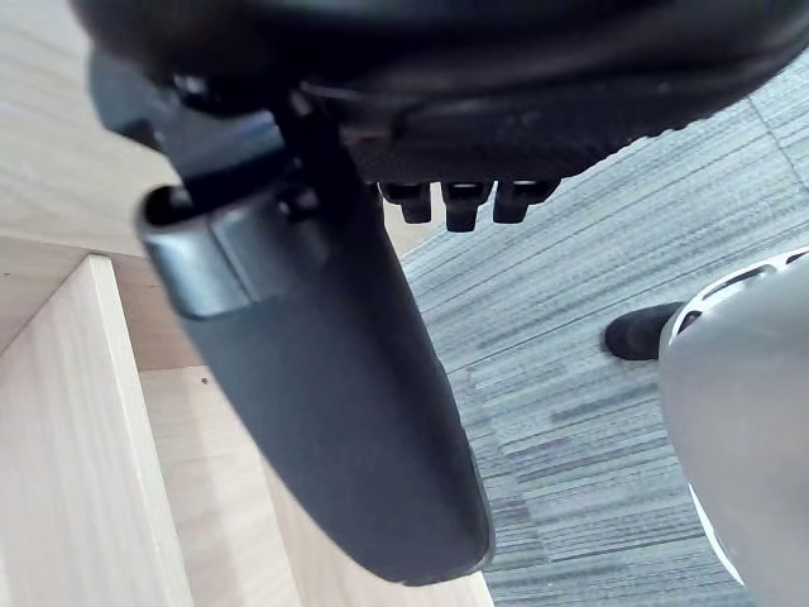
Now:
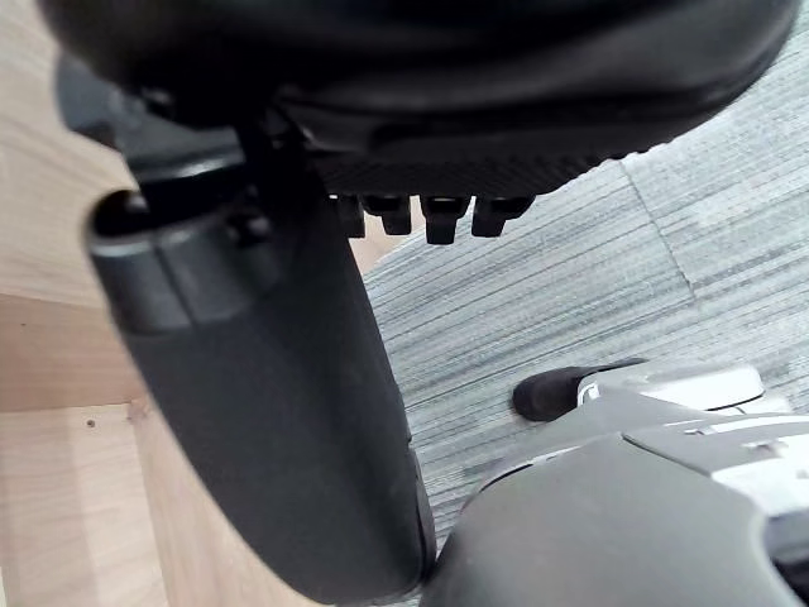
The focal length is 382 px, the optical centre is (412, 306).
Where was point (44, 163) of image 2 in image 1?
hidden
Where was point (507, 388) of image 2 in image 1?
[598, 331]
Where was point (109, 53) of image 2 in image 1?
on the gripper
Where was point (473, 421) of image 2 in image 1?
[561, 367]
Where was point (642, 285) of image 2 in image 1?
[758, 206]
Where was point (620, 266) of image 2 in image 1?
[730, 187]
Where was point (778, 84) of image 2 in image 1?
out of view
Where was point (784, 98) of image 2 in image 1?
out of view
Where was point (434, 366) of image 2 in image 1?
[516, 313]
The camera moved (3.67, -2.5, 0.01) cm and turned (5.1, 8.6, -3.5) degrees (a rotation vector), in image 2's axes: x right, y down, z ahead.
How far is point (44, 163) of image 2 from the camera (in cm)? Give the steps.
In image 1: hidden, so can't triangulate
Estimated depth ≈ 26.8 cm
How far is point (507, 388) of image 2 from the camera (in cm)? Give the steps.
In image 1: (598, 331)
Lens distortion: small
Without the rotation = (598, 331) rotated by (-5.1, -8.6, 3.5) degrees = (530, 372)
Parallax in x = 530 − 507 = 23 px
Pixels from centre = 530 − 412 = 118 px
Depth = (focal length × move right − pixels from centre × move ahead) / parallax = (382 × 3.67 − 118 × 0.01) / 23 = (1401.94 − 1.18) / 23 = 1400.76 / 23 = 60.9 cm
